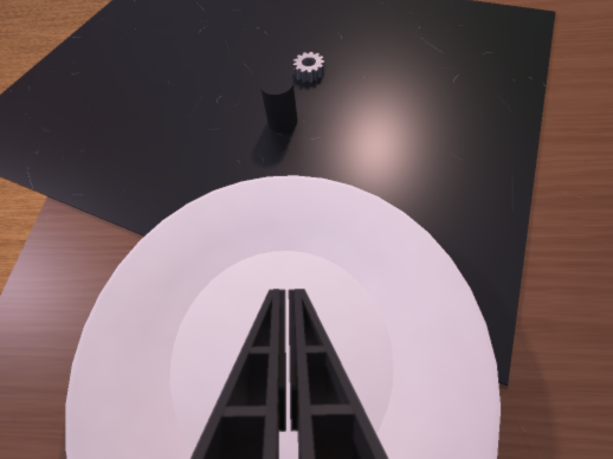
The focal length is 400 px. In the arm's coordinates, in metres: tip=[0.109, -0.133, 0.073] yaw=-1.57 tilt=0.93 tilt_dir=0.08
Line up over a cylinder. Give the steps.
Cylinder: pixel (279, 102)
Spot straight below the gripper: (313, 389)
Error right in the image ~ -0.016 m
Error up in the image ~ 0.190 m
Image right, in the arm's axes = (cos(yaw), sin(yaw)) = (cos(-1.57), sin(-1.57)) = (0.001, -1.000)
Image up, in the arm's axes = (-sin(yaw), cos(yaw)) = (1.000, 0.001)
Move = error right * image right + error up * image up = -0.016 * (0.001, -1.000) + 0.190 * (1.000, 0.001) = (0.190, 0.016) m
Target = tip + move = (0.109, -0.133) + (0.190, 0.016) = (0.299, -0.117) m
Distance to move = sqrt(0.190**2 + 0.016**2) = 0.191 m
Lined up already (within 0.02 m)? 0.191 >= 0.02, so no
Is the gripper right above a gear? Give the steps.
Gear: pixel (309, 68)
Spot straight below the gripper: (313, 389)
Error right in the image ~ 0.008 m
Error up in the image ~ 0.255 m
Image right, in the arm's axes = (cos(yaw), sin(yaw)) = (cos(-1.57), sin(-1.57)) = (0.001, -1.000)
Image up, in the arm's axes = (-sin(yaw), cos(yaw)) = (1.000, 0.001)
Move = error right * image right + error up * image up = 0.008 * (0.001, -1.000) + 0.255 * (1.000, 0.001) = (0.255, -0.008) m
Target = tip + move = (0.109, -0.133) + (0.255, -0.008) = (0.364, -0.141) m
Distance to move = sqrt(0.255**2 + (-0.008)**2) = 0.255 m
Lined up (within 0.02 m)? 0.255 >= 0.02, so no
